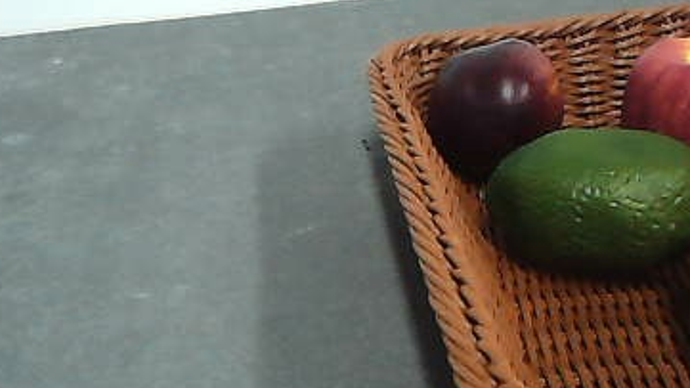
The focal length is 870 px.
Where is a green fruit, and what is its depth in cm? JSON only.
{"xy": [603, 199], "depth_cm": 30.6}
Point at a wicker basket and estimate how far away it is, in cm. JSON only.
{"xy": [578, 367], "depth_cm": 29.4}
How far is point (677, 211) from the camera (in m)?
0.303
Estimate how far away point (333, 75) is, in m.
0.572
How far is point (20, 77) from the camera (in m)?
0.622
